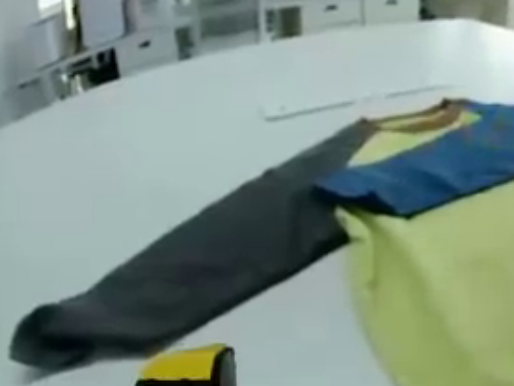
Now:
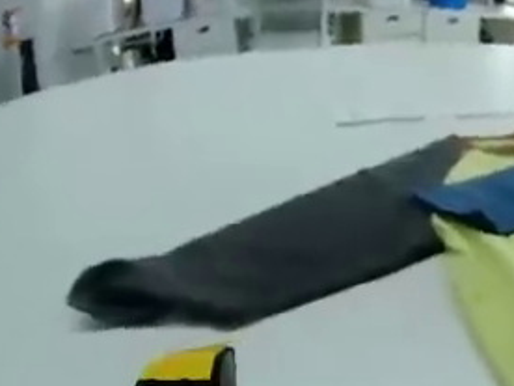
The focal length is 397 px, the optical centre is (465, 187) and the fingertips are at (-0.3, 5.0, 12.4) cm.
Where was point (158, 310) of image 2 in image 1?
[86, 349]
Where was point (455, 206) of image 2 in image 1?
[357, 191]
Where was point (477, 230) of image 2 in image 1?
[378, 215]
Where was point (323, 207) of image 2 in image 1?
[227, 216]
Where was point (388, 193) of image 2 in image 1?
[289, 188]
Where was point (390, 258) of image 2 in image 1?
[293, 257]
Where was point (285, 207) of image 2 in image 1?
[192, 222]
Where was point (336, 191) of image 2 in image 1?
[240, 196]
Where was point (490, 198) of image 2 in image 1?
[394, 180]
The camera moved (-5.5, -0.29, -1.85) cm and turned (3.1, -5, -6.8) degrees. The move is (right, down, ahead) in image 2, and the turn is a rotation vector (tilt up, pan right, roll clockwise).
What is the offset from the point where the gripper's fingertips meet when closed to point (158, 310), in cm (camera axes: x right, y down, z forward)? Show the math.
In image 1: (86, 349)
Lens distortion: too large to triangulate
Estimated depth ≈ 20.2 cm
Right of the camera ≈ -21.1 cm
Down from the camera ≈ 8.4 cm
From the fingertips = (right, down, depth) - fingertips = (-21.1, 8.4, 20.2) - (-0.3, 5.0, 12.4) = (-20.8, 3.4, 7.8) cm
Between the fingers? no
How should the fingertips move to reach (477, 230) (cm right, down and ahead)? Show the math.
In image 1: (378, 215)
Lens distortion: small
With the camera's turn undone = (378, 215) rotated by (-3.1, 5, 6.8) degrees = (409, 228)
Disparity in x = 409 - 477 = -68 px
Pixels from centre = 409 - 465 = -56 px
Depth = (focal length * move right - pixels from centre * move ahead) / disparity = (397 * (-5.5) - (-56) * (-1.85)) / (-68) = (-2183.5 - 103.6) / (-68) = -2287.1 / (-68) = 33.6 cm
Right of the camera = (x - centre x) * depth / focal length = (477 - 465) * 33.6 / 397 = 1.0 cm
Down from the camera = (y - centre y) * depth / focal length = (230 - 187) * 33.6 / 397 = 3.6 cm
From the fingertips = (right, down, depth) - fingertips = (1.0, 3.6, 33.6) - (-0.3, 5.0, 12.4) = (1.3, -1.4, 21.2) cm
Between the fingers? no
